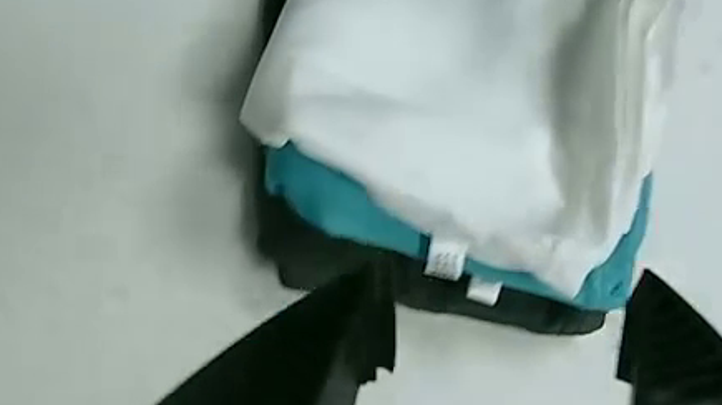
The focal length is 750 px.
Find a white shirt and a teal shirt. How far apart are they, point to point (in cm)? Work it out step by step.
White shirt: pixel (470, 98), depth: about 29.7 cm
Teal shirt: pixel (339, 206), depth: about 28.2 cm
Gap across the image: about 6.6 cm
Depth gap = 29.7 - 28.2 = 1.5 cm
Total distance = sqrt(gap across the image^2 + depth gap^2) = sqrt(6.6^2 + 1.5^2) = 6.8 cm
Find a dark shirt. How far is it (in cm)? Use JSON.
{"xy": [324, 254], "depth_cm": 30.1}
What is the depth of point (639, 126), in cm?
30.1
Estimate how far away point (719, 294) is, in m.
0.37
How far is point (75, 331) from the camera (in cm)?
30.0
